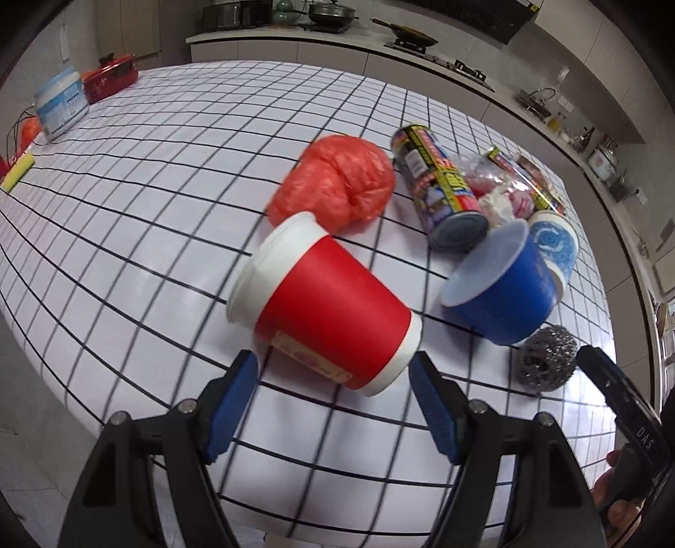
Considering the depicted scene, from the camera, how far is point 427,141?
0.202 meters

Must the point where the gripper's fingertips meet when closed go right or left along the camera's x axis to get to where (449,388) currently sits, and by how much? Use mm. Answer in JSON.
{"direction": "right", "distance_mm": 44}

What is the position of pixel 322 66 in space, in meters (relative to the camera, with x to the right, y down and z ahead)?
(-0.041, -1.360, 1.151)

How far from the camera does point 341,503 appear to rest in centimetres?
10.9

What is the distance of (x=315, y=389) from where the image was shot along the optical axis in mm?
140

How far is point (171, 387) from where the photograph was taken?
0.408 feet

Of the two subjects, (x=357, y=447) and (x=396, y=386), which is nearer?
(x=357, y=447)

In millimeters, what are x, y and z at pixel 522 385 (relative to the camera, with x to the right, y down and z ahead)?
(162, 83, 159)

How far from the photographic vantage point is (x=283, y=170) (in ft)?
0.720

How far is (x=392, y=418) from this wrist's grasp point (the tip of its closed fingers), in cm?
5.9

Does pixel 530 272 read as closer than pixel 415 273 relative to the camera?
Yes

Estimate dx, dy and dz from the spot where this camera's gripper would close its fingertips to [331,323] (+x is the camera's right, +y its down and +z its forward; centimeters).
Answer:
(0.1, -2.0, -2.6)

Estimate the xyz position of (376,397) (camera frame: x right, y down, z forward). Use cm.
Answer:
(2.8, 6.6, 14.2)

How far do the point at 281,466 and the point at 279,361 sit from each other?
6.3 centimetres

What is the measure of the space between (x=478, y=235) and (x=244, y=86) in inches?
16.37

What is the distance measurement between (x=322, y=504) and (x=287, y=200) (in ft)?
0.614

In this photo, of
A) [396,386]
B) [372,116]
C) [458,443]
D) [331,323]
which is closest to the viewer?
[458,443]

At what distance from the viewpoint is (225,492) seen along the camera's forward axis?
0.334 ft

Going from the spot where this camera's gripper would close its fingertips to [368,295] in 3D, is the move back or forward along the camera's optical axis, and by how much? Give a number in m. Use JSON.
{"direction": "back", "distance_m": 0.020}

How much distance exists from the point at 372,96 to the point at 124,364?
1.593 ft

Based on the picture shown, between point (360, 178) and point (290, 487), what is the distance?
202 millimetres

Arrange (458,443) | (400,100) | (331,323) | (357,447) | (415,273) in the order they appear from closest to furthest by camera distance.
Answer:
1. (458,443)
2. (331,323)
3. (357,447)
4. (415,273)
5. (400,100)

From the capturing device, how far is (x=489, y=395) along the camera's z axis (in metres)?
0.152

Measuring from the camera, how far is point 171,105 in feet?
0.894

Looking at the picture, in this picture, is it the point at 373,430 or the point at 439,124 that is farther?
the point at 439,124

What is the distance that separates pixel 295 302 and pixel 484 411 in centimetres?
8.2

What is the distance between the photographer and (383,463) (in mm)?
123
